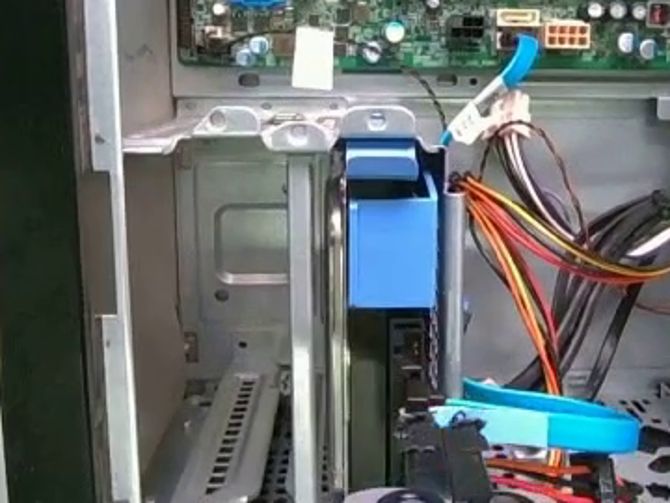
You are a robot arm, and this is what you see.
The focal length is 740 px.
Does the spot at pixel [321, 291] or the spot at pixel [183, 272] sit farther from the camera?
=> the spot at pixel [183, 272]
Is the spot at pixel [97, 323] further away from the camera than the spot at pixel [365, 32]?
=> no
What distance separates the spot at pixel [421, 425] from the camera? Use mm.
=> 183 mm
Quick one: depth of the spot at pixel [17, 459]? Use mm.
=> 168 mm
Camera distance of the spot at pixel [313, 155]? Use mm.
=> 172 mm
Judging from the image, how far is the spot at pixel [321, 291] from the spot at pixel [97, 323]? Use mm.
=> 52 mm
